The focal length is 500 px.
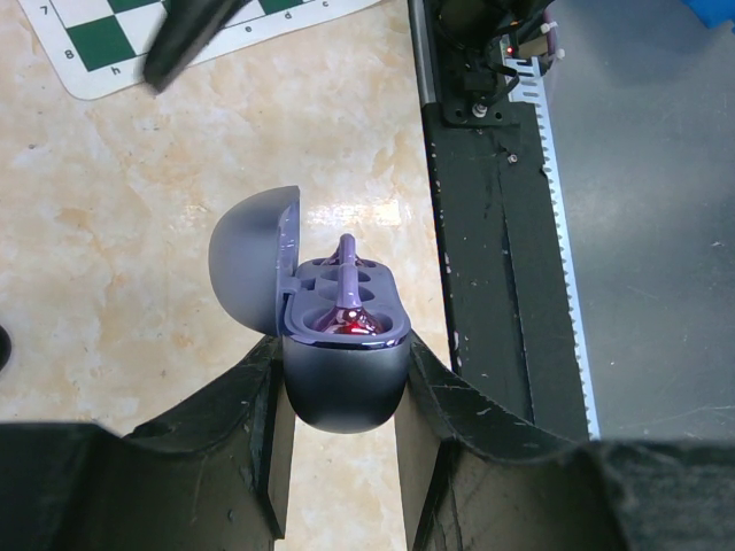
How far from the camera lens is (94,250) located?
0.334 m

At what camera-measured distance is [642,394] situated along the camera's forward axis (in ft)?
1.519

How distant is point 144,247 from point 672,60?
57.8cm

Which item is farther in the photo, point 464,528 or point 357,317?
point 357,317

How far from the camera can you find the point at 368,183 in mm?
413

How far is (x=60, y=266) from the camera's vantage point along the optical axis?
32.5 centimetres

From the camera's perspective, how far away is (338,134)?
41.2 centimetres

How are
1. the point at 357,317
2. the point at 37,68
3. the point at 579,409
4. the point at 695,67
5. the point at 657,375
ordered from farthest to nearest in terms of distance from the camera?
the point at 695,67, the point at 657,375, the point at 579,409, the point at 37,68, the point at 357,317

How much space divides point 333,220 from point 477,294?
0.137m

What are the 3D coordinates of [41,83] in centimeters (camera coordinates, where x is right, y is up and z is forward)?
(-23.3, 13.8, 34.1)

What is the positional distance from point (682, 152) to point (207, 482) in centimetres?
61.3

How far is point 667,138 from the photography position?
53.2cm

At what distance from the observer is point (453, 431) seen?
0.081m

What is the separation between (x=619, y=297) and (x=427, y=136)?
23.5 cm

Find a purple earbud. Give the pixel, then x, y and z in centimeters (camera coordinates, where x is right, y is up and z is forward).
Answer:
(346, 281), at (-0.5, -0.1, 10.2)

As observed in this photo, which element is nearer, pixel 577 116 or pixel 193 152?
pixel 193 152

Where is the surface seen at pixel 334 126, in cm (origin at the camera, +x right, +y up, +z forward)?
(-2.8, 12.4, 41.2)

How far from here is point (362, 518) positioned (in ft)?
1.194

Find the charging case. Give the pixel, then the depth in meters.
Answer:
[345,379], 0.095 meters
